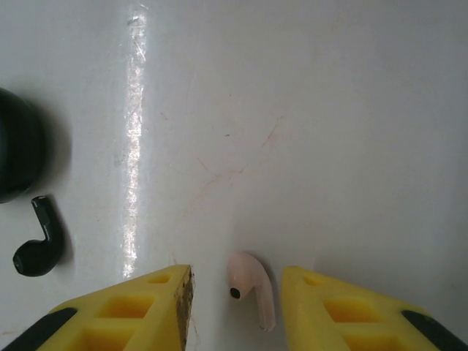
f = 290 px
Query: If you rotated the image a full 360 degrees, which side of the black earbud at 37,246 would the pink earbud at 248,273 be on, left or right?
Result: Right
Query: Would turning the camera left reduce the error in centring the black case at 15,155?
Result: Yes
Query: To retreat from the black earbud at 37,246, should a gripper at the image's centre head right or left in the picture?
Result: Right
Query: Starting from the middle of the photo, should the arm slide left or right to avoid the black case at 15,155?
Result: Right
